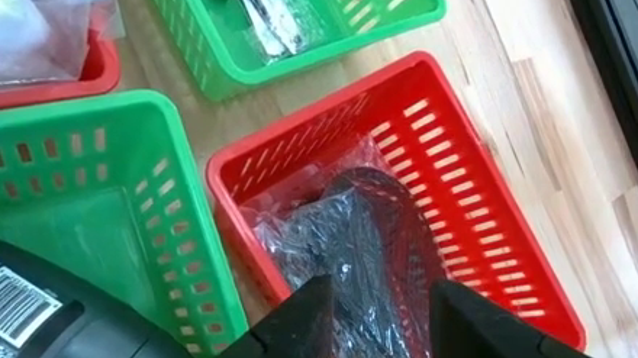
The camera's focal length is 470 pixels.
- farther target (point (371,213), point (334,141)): Point (334,141)
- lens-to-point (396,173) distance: 23.3 cm
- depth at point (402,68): 19.2 cm
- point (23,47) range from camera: 12.8 cm
